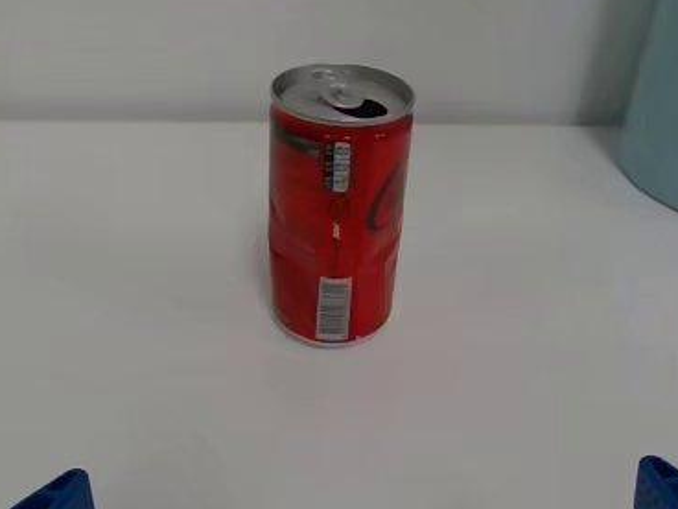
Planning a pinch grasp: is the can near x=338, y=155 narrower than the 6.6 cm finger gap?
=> Yes
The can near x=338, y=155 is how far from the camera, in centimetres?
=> Roughly 24.7 cm
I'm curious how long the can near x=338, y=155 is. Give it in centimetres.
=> Roughly 11.0 cm
